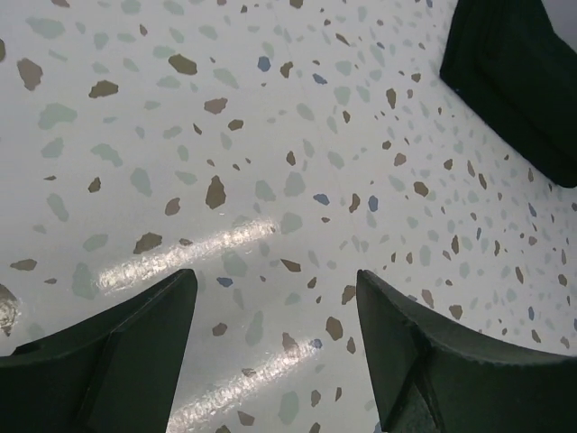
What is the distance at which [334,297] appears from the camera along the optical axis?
0.281m

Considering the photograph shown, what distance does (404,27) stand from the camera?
1.358 ft

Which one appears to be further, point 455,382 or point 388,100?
point 388,100

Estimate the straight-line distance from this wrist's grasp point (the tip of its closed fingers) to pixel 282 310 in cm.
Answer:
11.8

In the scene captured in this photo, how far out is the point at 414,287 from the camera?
1.070 feet

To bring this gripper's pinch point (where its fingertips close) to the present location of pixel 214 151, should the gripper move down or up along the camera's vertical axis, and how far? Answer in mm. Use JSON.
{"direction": "up", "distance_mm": 75}

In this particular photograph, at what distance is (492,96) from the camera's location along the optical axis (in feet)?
1.397

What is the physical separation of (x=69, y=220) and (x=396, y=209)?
0.266 m

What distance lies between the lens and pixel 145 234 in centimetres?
22.4

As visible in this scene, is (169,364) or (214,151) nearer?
(169,364)

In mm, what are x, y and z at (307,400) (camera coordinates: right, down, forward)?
(10, 130, 251)

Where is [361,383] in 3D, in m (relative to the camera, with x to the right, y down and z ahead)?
(0.053, 0.130, 0.276)

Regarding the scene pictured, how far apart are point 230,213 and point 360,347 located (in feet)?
0.489

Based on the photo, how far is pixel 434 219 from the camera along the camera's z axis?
36.1 cm

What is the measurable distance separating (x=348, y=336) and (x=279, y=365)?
6.4 cm

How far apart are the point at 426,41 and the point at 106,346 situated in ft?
1.565

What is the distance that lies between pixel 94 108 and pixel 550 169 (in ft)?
1.820

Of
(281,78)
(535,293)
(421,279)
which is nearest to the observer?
(281,78)

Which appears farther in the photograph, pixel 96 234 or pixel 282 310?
pixel 282 310

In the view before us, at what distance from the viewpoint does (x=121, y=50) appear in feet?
0.799

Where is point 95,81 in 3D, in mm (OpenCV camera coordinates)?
(-132, -91, 230)

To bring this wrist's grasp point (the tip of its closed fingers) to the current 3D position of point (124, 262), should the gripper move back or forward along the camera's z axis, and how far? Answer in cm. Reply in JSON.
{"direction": "forward", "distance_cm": 6.6}

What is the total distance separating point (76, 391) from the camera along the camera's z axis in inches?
2.57

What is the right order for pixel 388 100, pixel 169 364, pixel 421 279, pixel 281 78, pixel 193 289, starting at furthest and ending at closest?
pixel 388 100 > pixel 421 279 > pixel 281 78 > pixel 193 289 > pixel 169 364

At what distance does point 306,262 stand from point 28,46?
0.763 ft

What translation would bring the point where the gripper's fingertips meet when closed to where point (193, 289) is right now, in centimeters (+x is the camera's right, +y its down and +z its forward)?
(-3.3, 0.4, -0.7)

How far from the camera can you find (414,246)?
339mm
